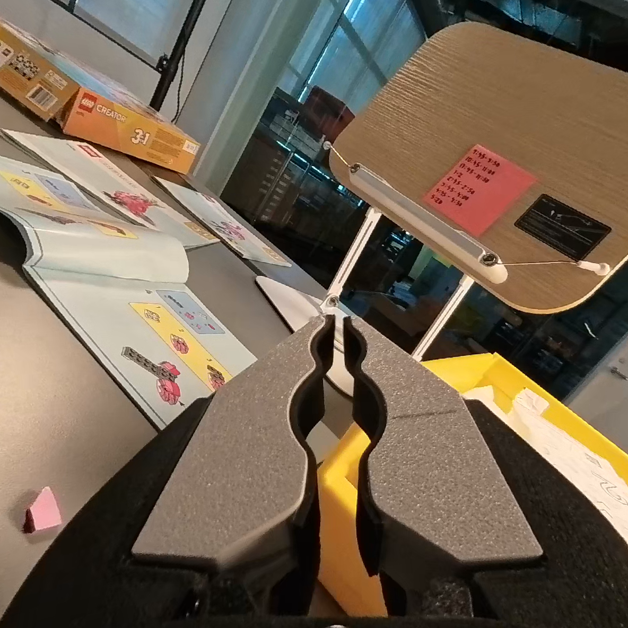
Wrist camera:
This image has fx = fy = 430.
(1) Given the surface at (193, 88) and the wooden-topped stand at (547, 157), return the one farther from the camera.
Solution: The surface at (193, 88)
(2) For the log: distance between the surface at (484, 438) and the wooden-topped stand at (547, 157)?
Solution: Around 16.4 inches
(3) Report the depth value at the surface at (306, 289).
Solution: Around 24.6 inches
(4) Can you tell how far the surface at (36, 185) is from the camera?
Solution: Around 15.6 inches
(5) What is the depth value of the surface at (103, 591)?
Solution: Around 2.3 inches
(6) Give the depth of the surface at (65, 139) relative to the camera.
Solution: Around 22.4 inches
